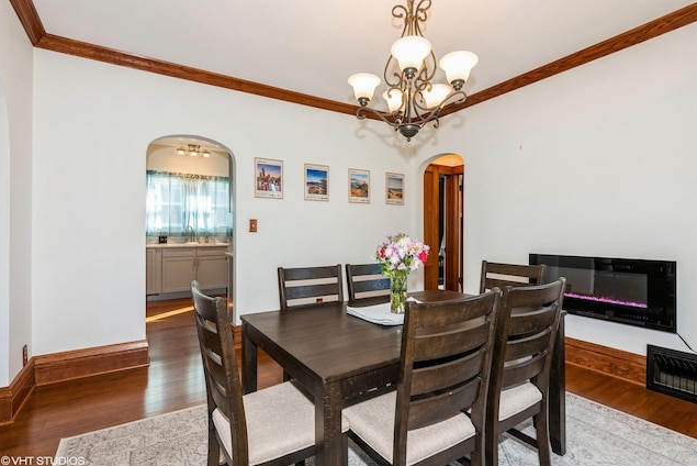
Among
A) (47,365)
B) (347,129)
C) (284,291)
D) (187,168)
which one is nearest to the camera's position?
(284,291)

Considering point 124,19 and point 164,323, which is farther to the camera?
point 164,323

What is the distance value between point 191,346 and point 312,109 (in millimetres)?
2912

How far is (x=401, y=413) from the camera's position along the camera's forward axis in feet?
3.80

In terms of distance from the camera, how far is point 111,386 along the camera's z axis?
270 centimetres

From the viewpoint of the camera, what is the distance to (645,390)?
2596 mm

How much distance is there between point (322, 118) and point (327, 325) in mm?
2944

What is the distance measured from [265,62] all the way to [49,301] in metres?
2.71

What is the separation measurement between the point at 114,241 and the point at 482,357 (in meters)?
3.09

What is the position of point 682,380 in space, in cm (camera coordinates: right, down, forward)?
(238, 105, 246)

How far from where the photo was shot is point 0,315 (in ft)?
7.00

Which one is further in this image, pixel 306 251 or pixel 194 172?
pixel 194 172

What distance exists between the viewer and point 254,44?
2843mm

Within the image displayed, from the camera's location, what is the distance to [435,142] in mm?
4465

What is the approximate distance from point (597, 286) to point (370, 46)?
2763 millimetres

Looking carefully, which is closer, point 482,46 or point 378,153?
point 482,46

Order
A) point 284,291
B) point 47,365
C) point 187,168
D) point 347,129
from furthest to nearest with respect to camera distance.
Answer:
point 187,168 > point 347,129 > point 47,365 > point 284,291

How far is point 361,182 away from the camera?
4353 millimetres

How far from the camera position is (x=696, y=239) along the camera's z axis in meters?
2.45

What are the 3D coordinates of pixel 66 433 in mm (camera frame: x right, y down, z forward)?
(-1688, 1199, 2058)

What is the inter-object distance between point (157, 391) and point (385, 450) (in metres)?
2.14

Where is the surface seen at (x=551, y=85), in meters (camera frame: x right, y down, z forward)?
(1.92, -1.40, 3.26)

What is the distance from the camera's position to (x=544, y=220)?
11.0ft
